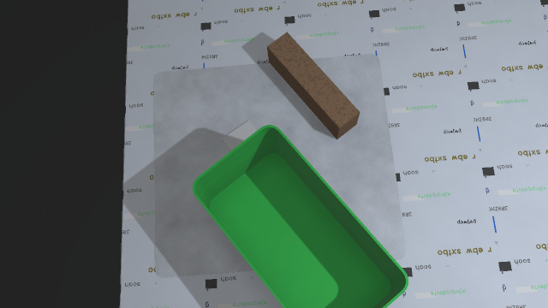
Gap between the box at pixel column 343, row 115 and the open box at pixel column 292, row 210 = 10 centimetres
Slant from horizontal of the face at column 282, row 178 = 0 deg
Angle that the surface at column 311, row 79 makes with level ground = 0 deg
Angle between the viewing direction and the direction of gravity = 17 deg
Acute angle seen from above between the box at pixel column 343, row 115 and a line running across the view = 52 deg
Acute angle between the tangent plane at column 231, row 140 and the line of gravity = 90 deg
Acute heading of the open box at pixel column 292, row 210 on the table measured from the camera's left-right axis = 51 deg
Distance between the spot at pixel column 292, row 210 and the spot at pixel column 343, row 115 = 19 centimetres
